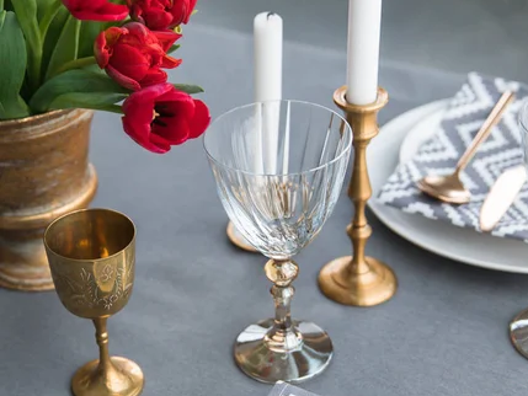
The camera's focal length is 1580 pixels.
Q1. How far off is the brass candlestick holder at x=360, y=266 from the ornate gold goblet at x=96, y=294 in centimetres?
A1. 20.0 cm

Q2. What's the depth of the brass candlestick holder at x=360, y=266 in this frame in centimetres?
A2. 103.4 cm

Q3. Depth to point x=97, y=100, please. Give it in centimetres.
A3. 93.5 cm

Q4. What's the spatial distance between point x=245, y=294 and point x=97, y=100 in centimetres?
A4. 17.4 cm

Q5. distance point x=64, y=235 and point x=161, y=110
Give it in centimetres.
A5. 9.4 cm

Q6. How much distance separates the camera from point x=64, y=235 in centimetres?
A6. 93.1 cm

Q7. What distance is the ornate gold goblet at x=96, y=294 from the camera at in centimetres?
A7. 90.0 cm

Q8. How far into the scene is point x=161, y=110, counting from the camera in centimetres?
A8. 92.3 cm

